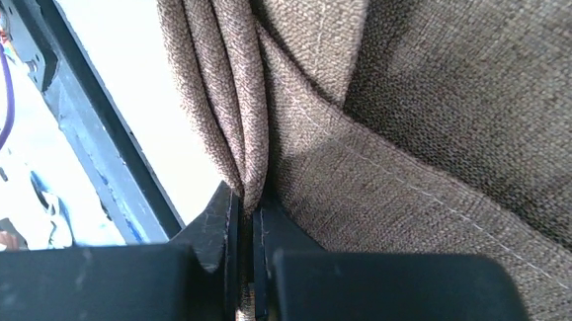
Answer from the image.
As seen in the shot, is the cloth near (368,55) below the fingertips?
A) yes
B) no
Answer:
B) no
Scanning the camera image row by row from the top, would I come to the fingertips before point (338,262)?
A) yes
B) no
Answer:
A) yes
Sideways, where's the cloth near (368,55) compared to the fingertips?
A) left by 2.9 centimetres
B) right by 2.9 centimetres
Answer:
B) right by 2.9 centimetres
